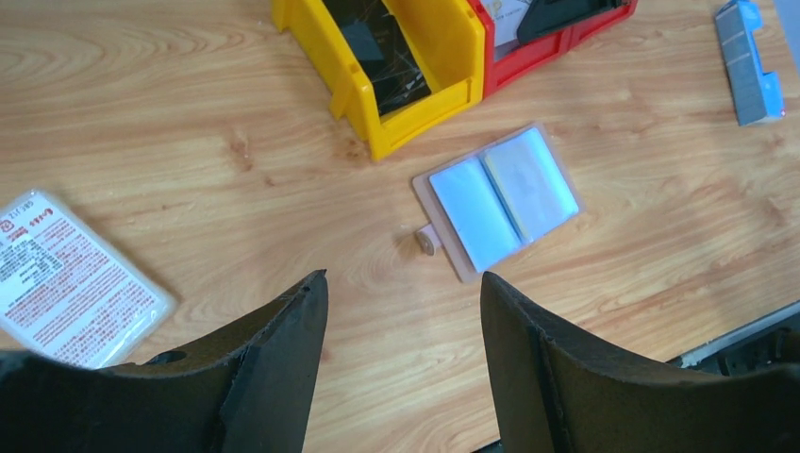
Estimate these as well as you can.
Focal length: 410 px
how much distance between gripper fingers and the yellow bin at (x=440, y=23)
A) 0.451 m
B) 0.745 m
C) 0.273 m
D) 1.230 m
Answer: C
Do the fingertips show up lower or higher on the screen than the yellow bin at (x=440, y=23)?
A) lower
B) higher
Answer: A
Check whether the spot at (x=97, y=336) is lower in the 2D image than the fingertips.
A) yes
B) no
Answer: A
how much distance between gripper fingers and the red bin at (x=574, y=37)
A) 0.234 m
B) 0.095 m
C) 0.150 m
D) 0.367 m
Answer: D
